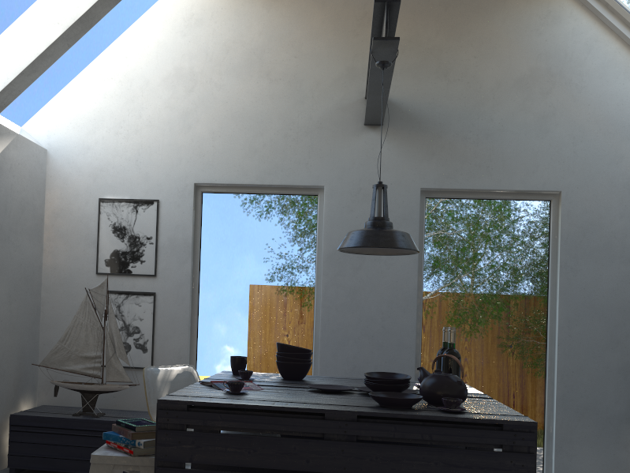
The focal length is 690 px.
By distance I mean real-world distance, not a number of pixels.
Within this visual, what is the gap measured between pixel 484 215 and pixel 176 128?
7.79 ft

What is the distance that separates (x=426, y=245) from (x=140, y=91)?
2445 mm

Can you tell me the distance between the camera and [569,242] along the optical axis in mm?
5046

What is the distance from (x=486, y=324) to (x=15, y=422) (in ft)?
11.1

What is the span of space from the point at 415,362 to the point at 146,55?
10.1 ft

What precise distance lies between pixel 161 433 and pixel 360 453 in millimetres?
808

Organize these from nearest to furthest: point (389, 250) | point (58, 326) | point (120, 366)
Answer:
point (389, 250) → point (120, 366) → point (58, 326)

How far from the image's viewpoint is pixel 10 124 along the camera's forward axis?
497 centimetres

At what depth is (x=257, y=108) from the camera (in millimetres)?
5257

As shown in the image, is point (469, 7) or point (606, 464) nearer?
point (606, 464)

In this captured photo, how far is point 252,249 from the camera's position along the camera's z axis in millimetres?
5228

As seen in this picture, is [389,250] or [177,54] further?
[177,54]

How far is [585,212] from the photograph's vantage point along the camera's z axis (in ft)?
16.6

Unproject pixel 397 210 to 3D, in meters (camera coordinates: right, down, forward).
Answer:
(0.60, -0.18, 5.13)

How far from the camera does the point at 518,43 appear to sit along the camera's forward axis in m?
5.23

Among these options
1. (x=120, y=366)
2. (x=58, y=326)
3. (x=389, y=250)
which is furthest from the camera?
(x=58, y=326)

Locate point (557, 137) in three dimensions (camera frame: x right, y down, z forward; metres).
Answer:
(1.72, -0.69, 5.14)

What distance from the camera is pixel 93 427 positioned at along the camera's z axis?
4.40m

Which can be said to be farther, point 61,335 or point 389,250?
point 61,335

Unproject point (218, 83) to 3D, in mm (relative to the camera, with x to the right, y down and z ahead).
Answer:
(-722, -1147, 5294)

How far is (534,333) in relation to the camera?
5.05 meters

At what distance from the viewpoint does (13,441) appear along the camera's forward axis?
14.5 ft

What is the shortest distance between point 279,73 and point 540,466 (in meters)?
3.41
